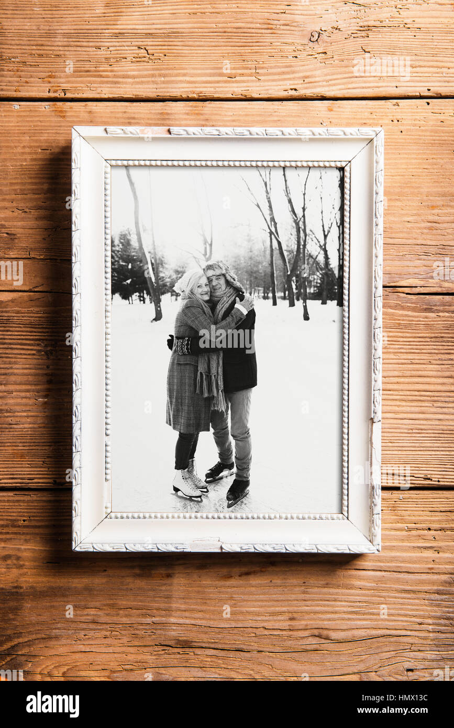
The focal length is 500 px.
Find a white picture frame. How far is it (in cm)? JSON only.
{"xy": [356, 339], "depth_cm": 25.5}
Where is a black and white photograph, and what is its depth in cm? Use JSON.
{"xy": [226, 339], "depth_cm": 25.3}
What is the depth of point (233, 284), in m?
0.252
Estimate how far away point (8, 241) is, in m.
0.263
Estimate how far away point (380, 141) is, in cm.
25.1
